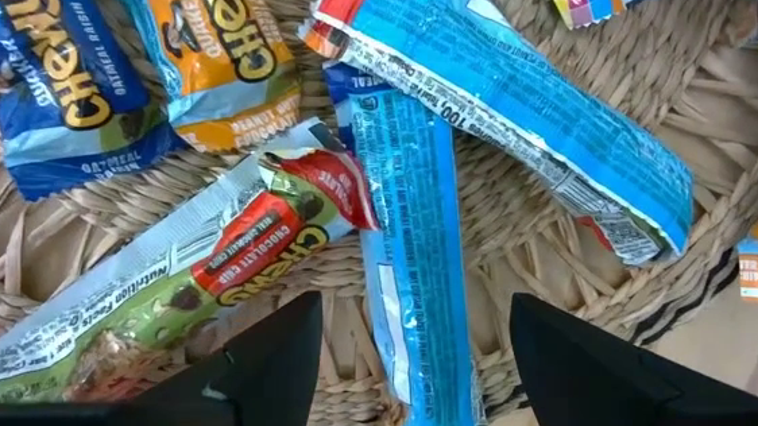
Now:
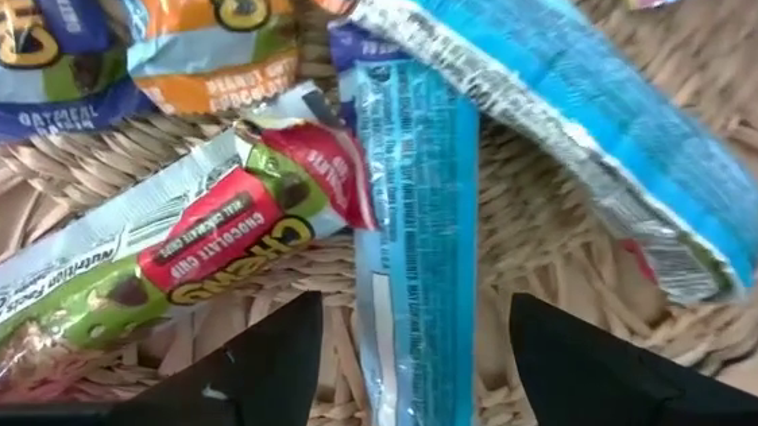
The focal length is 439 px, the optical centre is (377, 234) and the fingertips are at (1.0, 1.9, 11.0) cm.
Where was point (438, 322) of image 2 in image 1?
[436, 299]
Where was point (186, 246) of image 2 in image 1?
[230, 257]
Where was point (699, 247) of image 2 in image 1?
[638, 218]
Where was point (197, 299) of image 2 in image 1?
[238, 301]
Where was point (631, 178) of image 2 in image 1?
[577, 169]
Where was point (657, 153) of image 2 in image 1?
[596, 147]
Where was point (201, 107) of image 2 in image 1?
[228, 144]
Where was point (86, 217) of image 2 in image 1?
[135, 242]
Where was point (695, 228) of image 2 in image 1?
[632, 203]
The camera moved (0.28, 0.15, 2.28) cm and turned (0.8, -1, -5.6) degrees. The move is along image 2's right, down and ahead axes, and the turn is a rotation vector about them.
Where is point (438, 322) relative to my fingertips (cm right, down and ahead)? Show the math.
Same point in image 1: (436, 299)
Lens distortion: small
Without the rotation = (436, 299) rotated by (-0.8, 1, 5.6) degrees = (437, 311)
Parallax in y = 311 - 322 = -11 px
Pixels from centre = 311 - 234 = 77 px
Depth = (focal length · move down - pixels from centre · move ahead) / parallax = (439 · 0.15 - 77 · 2.28) / (-11) = (65.85 - 175.56) / (-11) = -109.71 / (-11) = 10.0 cm
Right of the camera = (x - centre x) · depth / focal length = (438 - 377) · 10.0 / 439 = 1.4 cm
Down from the camera = (y - centre y) · depth / focal length = (322 - 234) · 10.0 / 439 = 2.0 cm
From the fingertips = (right, down, depth) - fingertips = (1.4, 2.0, 10.0) - (1.0, 1.9, 11.0) = (0.4, 0.1, -1.0) cm
If I closed now, would that point be between the fingertips? yes
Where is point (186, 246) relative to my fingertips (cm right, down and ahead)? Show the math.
Same point in image 1: (230, 257)
Lens distortion: small
Without the rotation = (230, 257) rotated by (-0.8, 1, 5.6) degrees = (237, 249)
Parallax in x = 237 - 186 = 51 px
Pixels from centre = 237 - 377 = -140 px
Depth = (focal length · move right - pixels from centre · move ahead) / parallax = (439 · 0.28 - (-140) · 2.28) / 51 = (122.92 - (-319.2)) / 51 = 442.12 / 51 = 8.7 cm
Right of the camera = (x - centre x) · depth / focal length = (186 - 377) · 8.7 / 439 = -3.8 cm
Down from the camera = (y - centre y) · depth / focal length = (246 - 234) · 8.7 / 439 = 0.2 cm
From the fingertips = (right, down, depth) - fingertips = (-3.8, 0.2, 8.7) - (1.0, 1.9, 11.0) = (-4.8, -1.7, -2.3) cm
If I closed now, would that point be between the fingertips? no
